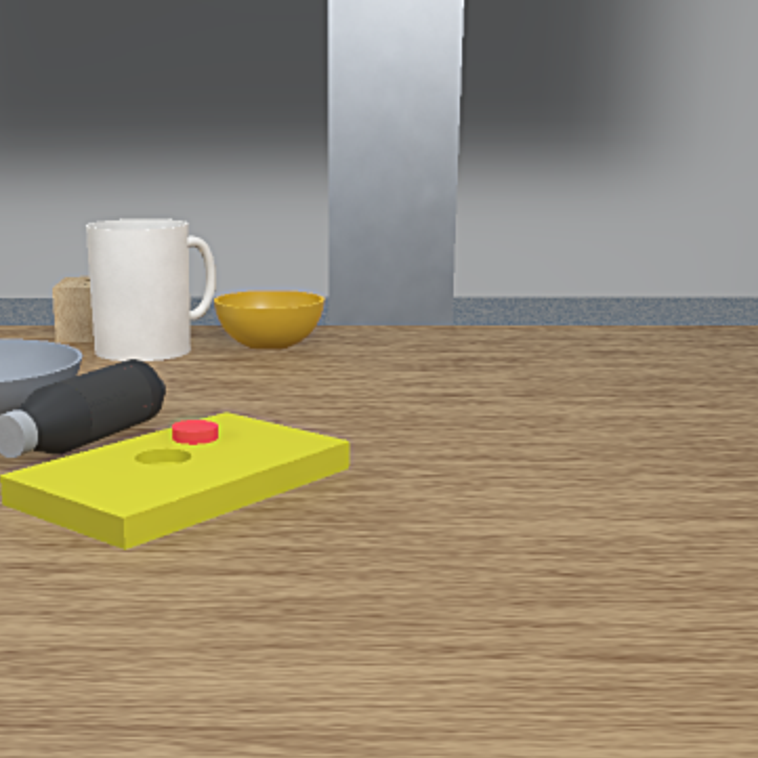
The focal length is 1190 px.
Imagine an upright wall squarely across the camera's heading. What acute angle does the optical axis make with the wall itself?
approximately 77°
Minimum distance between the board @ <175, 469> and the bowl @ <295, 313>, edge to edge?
approximately 281 mm
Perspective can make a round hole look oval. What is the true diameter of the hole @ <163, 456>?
approximately 36 mm
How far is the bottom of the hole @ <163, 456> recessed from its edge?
approximately 9 mm
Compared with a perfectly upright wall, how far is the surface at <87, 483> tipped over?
approximately 90°
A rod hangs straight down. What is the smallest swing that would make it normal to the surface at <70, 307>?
approximately 90°
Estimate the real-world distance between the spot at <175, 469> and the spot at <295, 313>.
approximately 431 mm
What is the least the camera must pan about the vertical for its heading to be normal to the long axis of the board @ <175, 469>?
approximately 52°
